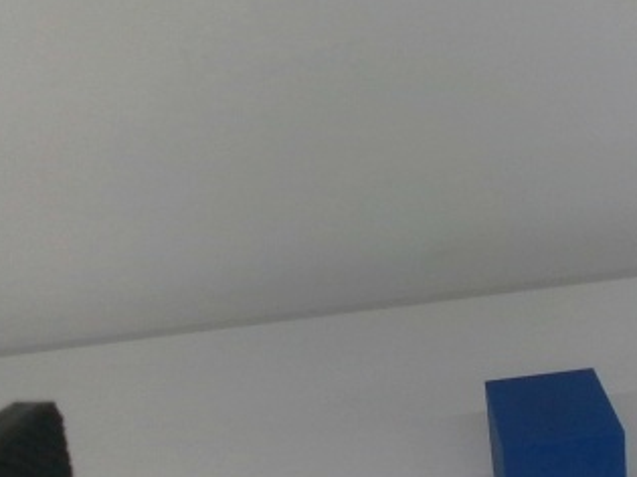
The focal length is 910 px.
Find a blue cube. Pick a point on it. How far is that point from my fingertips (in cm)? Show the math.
Where the fingertips would meet: at (431, 452), depth ≈ 11.9 cm
Blue cube: at (557, 427), depth ≈ 37.5 cm
Ahead = object depth - fingertip depth = 37.5 - 11.9 = 25.6 cm
Right of the fingertips ≈ 6.0 cm
Down from the fingertips ≈ 5.1 cm
Straight-line distance = √(ahead² + right² + down²) = √(25.6² + 6.0² + 5.1²) = 26.8 cm
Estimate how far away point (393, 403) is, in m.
0.502
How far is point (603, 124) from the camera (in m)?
0.607
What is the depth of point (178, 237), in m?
0.619
